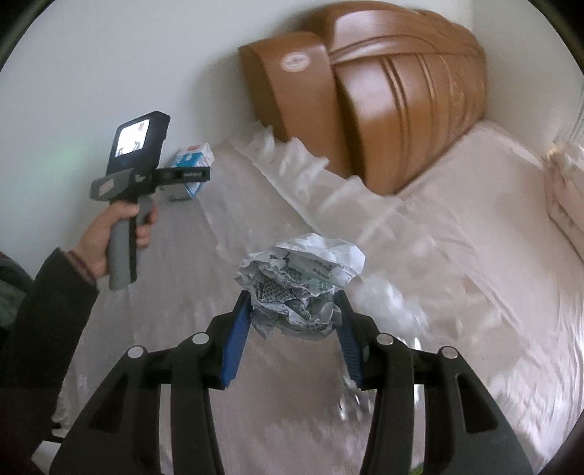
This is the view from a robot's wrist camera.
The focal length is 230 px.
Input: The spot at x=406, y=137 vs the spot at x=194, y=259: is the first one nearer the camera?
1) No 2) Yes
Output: 1
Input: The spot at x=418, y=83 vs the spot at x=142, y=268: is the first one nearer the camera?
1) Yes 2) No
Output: 2
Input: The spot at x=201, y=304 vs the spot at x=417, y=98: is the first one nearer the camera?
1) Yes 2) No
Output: 1
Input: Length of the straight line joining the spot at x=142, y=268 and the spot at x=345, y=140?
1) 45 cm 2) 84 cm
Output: 1
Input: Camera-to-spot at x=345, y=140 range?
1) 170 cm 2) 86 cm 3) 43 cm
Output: 3
